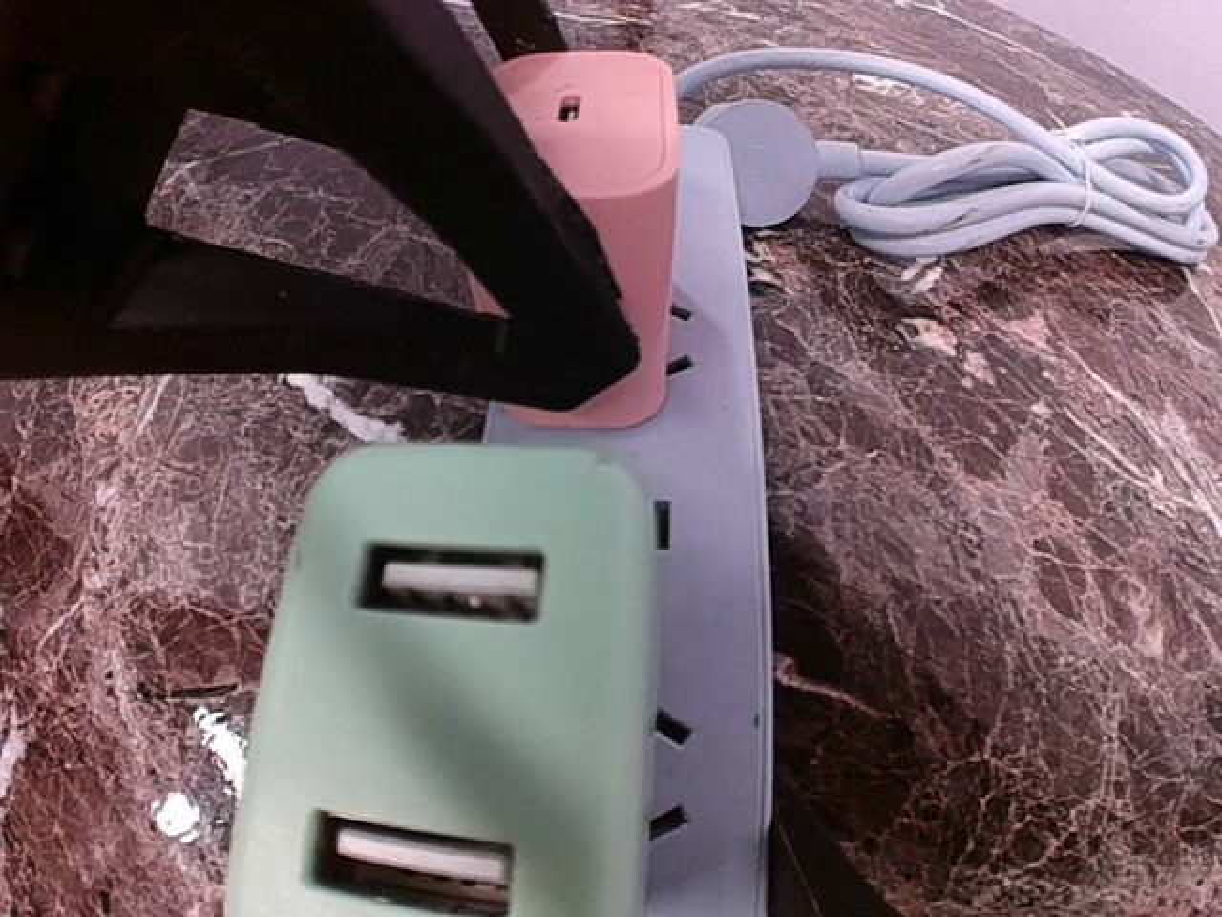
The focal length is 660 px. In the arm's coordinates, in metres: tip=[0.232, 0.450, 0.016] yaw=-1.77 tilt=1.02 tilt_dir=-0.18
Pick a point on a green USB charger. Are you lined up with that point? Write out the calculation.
Green USB charger: pixel (447, 688)
Spot straight below the gripper: (596, 792)
Gap right in the picture ~ -0.005 m
Gap up in the picture ~ 0.001 m
Picture right, in the arm's axes = (cos(yaw), sin(yaw)) = (cos(-1.77), sin(-1.77)) = (-0.198, -0.980)
Picture up, in the arm's axes = (-sin(yaw), cos(yaw)) = (0.980, -0.198)
Move = gap right * picture right + gap up * picture up = -0.005 * (-0.198, -0.980) + 0.001 * (0.980, -0.198) = (0.002, 0.005) m
Goal = tip + move = (0.232, 0.450) + (0.002, 0.005) = (0.234, 0.455) m
Length of the move = sqrt(0.002**2 + 0.005**2) = 0.005 m
Lined up (within 0.02 m)? 0.005 < 0.02, so yes
